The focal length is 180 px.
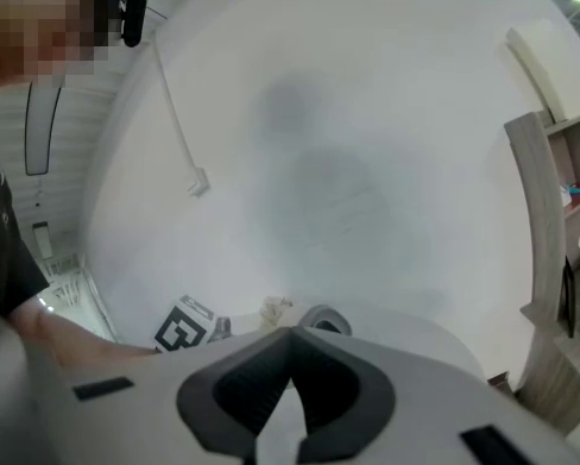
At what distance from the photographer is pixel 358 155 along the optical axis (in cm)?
47.2

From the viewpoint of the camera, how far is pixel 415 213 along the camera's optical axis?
44.8 centimetres

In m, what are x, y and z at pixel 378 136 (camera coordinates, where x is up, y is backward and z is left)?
(0.271, -0.441, -0.248)

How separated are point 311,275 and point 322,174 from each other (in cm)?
32.8

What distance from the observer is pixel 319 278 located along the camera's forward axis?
1.920ft

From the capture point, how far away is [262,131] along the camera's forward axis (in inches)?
21.72

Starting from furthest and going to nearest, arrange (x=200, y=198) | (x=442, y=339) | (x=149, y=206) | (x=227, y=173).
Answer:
(x=149, y=206) → (x=200, y=198) → (x=227, y=173) → (x=442, y=339)

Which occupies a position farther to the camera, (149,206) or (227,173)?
(149,206)

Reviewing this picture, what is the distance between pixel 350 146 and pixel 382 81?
0.749ft

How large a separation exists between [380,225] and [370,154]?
0.21 metres

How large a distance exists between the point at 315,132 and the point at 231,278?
0.63 meters

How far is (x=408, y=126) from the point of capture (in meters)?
0.41

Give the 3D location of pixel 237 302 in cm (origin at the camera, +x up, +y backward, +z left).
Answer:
(-30.9, -73.8, 23.3)

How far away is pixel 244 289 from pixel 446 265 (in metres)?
0.73

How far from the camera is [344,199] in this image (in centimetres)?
51.1

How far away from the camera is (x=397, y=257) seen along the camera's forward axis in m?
0.49

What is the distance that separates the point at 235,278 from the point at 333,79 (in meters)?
0.80

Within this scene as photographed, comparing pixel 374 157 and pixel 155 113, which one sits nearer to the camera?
pixel 374 157

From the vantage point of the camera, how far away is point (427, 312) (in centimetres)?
47.6

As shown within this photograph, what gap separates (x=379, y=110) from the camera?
0.42 meters

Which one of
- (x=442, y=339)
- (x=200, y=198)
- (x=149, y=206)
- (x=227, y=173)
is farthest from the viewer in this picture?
(x=149, y=206)

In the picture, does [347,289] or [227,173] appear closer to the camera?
[347,289]

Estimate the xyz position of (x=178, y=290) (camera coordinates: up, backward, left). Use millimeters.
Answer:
(-327, -885, 628)
